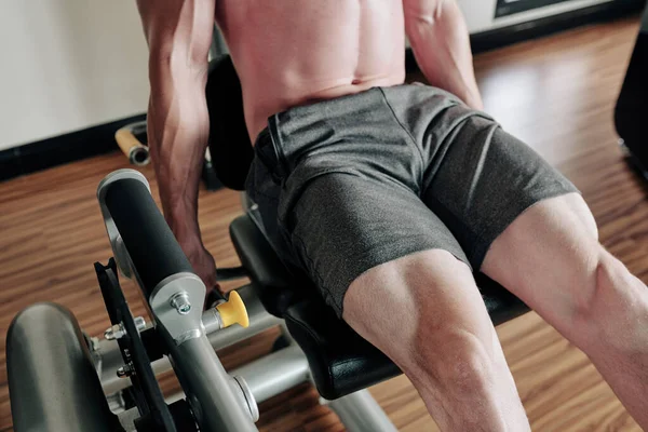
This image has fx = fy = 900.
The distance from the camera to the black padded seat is 1.3m.
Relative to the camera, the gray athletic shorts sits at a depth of 1.4m.
